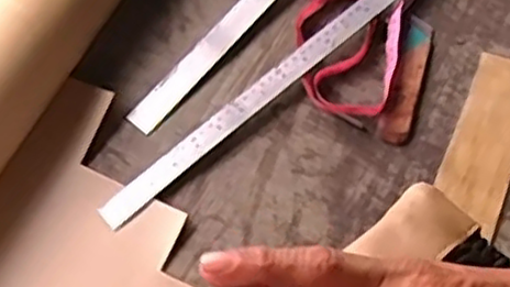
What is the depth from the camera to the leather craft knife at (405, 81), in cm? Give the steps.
Edge pixels: (426, 22), (390, 145)
Real size across the view: about 12.1 cm
Size in pixels = sqrt((426 - 390)^2 + (145 - 22)^2) = 128 px
Focal length: about 760 px
Distance = focal length * real size / size in pixels = 760 * 12.1 / 128 = 71.8 cm
